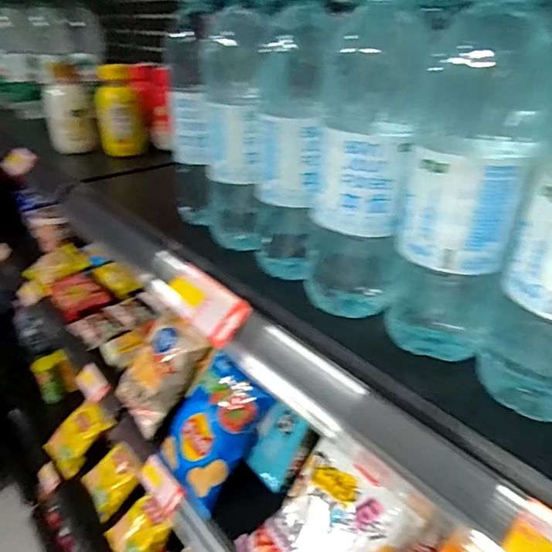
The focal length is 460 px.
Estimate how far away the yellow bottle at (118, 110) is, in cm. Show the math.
Edges: (109, 63), (127, 157)
True size ≈ 14.1 cm
Apparent size = √((127 - 109)² + (157 - 63)²) = 96 px
Distance from the camera = focal length · true size / apparent size = 460 · 14.1 / 96 = 67.6 cm
